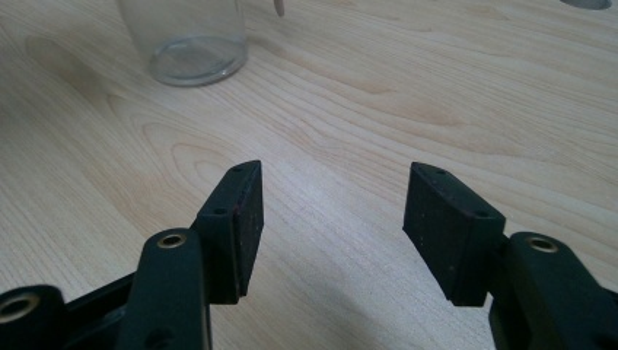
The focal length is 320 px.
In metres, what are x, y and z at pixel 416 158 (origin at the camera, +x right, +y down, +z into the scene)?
(0.062, -0.009, 0.182)

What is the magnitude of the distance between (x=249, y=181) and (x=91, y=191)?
5.00 inches

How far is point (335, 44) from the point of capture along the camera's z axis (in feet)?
0.846

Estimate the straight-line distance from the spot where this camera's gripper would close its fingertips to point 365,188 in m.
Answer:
0.060

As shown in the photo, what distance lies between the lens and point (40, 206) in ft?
0.534

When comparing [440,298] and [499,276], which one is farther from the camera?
[440,298]

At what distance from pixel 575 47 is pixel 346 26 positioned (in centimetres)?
18.6

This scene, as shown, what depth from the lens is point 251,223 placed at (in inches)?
3.45

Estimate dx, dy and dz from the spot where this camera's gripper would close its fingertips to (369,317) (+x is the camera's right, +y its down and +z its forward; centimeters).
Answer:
(1.6, 5.2, 1.7)

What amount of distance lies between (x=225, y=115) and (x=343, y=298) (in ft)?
0.440

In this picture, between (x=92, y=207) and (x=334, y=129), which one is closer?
(x=92, y=207)

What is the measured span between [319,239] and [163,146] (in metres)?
0.110

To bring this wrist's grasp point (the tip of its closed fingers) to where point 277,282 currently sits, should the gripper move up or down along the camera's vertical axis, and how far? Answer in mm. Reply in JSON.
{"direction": "down", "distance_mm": 40}

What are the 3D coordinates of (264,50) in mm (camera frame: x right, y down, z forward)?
(-35, -100, 253)

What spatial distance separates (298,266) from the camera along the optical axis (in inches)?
5.60

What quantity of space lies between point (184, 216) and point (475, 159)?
16.3 centimetres

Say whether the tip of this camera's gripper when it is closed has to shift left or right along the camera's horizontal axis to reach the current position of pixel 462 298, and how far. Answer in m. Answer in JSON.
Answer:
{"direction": "right", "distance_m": 0.030}

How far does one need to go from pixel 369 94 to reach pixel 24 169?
21.3cm

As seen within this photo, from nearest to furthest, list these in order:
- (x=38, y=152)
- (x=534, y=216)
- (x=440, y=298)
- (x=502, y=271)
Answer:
(x=502, y=271)
(x=440, y=298)
(x=534, y=216)
(x=38, y=152)

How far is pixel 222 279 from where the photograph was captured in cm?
7.5

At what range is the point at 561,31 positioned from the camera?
0.271 m

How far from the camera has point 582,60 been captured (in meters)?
0.243

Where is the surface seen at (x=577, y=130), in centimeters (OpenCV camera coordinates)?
(16.8, -2.8, 19.6)

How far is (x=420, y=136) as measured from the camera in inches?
7.59

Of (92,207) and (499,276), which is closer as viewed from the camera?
(499,276)

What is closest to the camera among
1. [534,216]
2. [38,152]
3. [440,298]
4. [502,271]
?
[502,271]

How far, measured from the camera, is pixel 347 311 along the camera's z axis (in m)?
0.130
